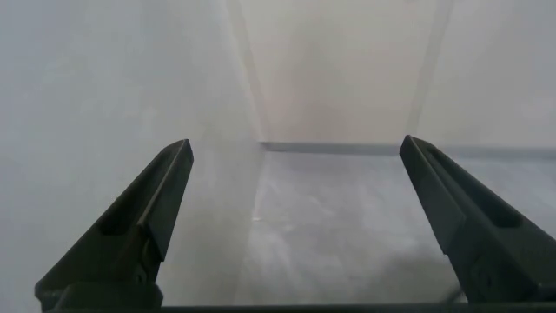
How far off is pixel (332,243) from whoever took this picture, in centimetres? 74.1
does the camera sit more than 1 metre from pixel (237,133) no
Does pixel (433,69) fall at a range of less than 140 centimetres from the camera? yes
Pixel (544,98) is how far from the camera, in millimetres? 604
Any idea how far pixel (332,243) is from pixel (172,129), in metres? 0.508
